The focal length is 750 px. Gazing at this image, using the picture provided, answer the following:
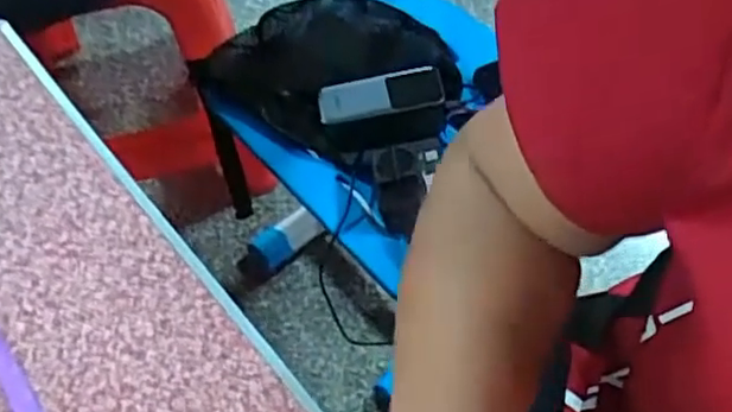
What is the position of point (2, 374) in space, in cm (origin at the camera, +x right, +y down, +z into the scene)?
(-16.1, 7.5, 32.7)

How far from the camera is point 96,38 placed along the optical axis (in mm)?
1453

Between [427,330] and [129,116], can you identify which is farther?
[129,116]

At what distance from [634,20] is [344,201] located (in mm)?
549

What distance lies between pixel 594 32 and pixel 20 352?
0.275m

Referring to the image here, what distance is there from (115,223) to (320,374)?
77.1cm

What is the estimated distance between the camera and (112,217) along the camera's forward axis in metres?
0.369

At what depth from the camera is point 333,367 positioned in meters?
1.102

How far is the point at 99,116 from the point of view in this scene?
139.0 cm

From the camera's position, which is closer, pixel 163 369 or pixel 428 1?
pixel 163 369

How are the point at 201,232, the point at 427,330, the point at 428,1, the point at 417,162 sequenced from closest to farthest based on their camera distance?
1. the point at 427,330
2. the point at 417,162
3. the point at 428,1
4. the point at 201,232

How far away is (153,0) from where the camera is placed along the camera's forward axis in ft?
3.076

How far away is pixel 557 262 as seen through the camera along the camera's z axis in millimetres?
324

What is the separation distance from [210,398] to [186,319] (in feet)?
0.130

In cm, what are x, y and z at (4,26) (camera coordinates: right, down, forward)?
(-20.4, -10.0, 43.6)

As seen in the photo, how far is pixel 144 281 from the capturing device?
0.350 meters

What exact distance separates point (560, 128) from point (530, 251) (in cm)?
5.7

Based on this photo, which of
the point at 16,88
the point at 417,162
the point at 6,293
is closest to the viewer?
the point at 6,293

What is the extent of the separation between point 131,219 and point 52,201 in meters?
0.042

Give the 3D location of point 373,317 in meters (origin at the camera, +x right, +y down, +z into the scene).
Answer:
(0.011, 0.173, 1.136)

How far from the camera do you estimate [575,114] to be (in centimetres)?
27.9

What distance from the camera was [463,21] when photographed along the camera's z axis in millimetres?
950
